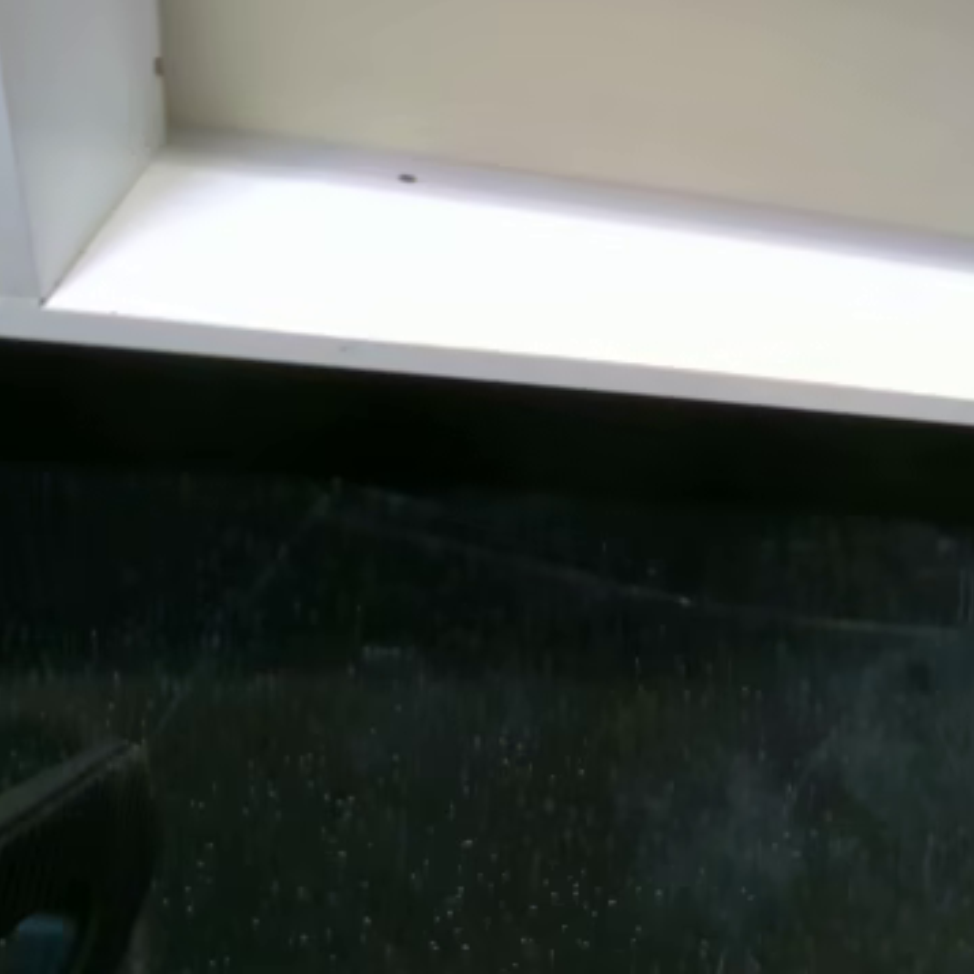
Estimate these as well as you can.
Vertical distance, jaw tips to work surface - 153 mm.
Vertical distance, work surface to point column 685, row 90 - 143 mm.
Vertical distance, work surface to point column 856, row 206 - 99 mm.
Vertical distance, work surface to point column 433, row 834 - 0 mm.
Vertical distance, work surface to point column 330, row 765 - 0 mm.
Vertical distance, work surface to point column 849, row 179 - 113 mm.
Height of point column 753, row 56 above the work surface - 165 mm.
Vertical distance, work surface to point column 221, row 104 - 100 mm.
